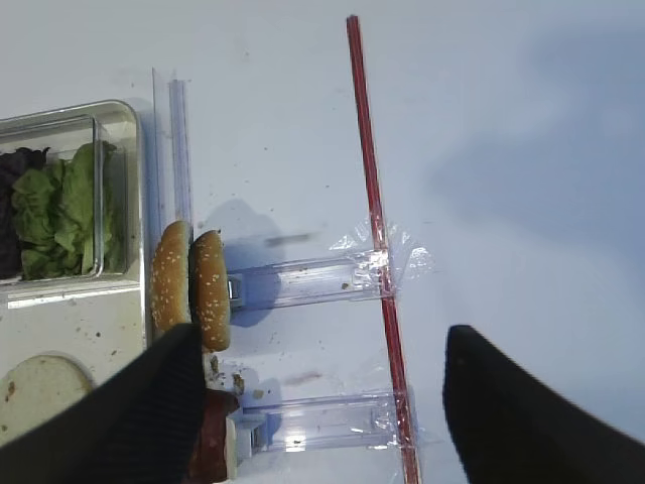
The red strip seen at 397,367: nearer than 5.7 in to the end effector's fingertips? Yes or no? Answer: no
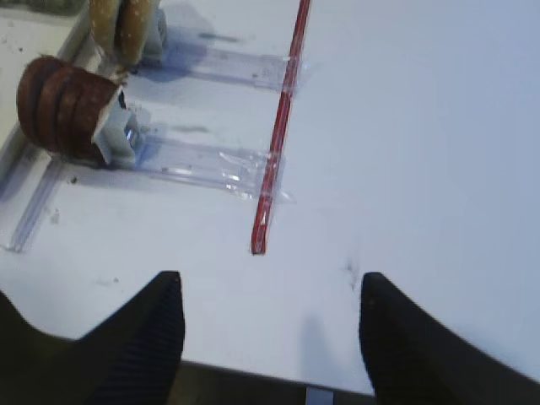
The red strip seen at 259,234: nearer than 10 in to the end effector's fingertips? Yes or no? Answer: yes
